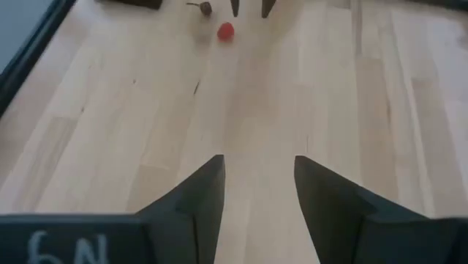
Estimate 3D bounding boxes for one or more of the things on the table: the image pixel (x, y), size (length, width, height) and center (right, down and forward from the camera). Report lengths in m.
1. red raspberry: [226, 31], [0.023, 0.019, 0.015], [-0.013, -0.156, 0.372] m

